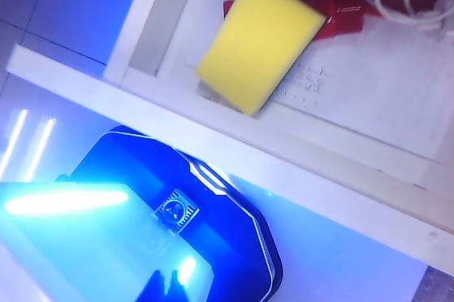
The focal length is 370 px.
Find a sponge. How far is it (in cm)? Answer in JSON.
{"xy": [268, 29], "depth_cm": 30.7}
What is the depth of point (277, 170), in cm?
21.3
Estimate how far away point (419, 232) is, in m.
0.194
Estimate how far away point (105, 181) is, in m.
0.883
